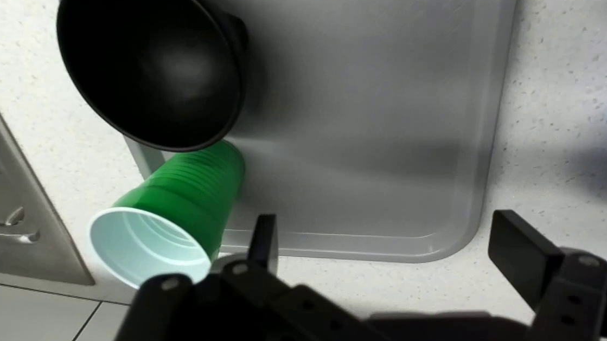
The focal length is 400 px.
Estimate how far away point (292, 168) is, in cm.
35.6
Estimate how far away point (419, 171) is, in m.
0.332
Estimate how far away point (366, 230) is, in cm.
38.6
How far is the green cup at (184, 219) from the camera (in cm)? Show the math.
Actual span: about 12.7 cm
Edge pixels: (113, 274), (243, 176)
Apparent span = sqrt((243 - 113)^2 + (274 - 176)^2) = 163 px
Depth = focal length * actual span / apparent span = 400 * 12.7 / 163 = 31.2 cm
